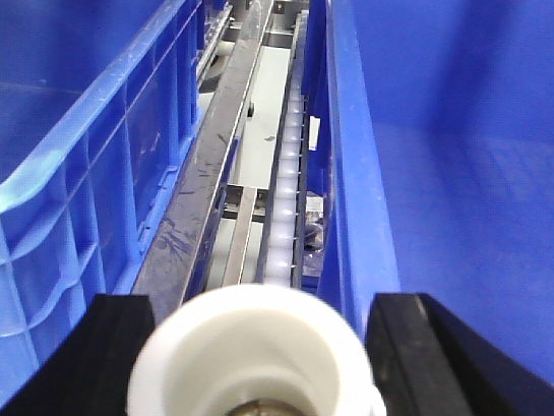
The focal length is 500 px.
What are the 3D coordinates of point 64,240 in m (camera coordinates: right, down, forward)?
(-0.106, 0.016, 0.252)

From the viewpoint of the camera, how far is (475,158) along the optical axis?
0.535m

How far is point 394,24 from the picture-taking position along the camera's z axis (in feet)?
1.731

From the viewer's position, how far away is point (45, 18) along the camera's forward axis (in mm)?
547

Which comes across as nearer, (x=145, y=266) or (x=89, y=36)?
(x=145, y=266)

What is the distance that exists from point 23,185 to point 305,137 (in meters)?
0.427

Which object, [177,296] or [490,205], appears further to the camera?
[490,205]

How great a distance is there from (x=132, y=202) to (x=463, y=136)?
37.9cm

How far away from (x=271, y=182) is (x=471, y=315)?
220 mm

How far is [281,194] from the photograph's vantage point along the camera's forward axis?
0.523 meters

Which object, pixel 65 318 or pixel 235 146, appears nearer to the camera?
pixel 65 318

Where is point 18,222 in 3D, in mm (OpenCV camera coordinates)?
(-106, 6, 209)

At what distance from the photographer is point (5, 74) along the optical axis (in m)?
0.587

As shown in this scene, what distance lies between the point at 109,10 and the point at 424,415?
55.9cm

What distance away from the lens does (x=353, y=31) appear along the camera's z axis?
0.382m

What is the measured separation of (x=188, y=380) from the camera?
96 mm

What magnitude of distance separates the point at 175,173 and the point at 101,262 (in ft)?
0.633

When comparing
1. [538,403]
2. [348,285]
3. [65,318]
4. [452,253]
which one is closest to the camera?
[538,403]

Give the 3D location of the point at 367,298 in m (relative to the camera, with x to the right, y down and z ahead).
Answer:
(0.032, 0.032, 0.183)

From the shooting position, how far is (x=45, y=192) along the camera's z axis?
0.742ft

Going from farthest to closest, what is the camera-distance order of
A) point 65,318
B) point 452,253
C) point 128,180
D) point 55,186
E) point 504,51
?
point 504,51, point 452,253, point 128,180, point 65,318, point 55,186

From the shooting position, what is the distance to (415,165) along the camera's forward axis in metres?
0.517

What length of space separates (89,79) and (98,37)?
0.176 feet
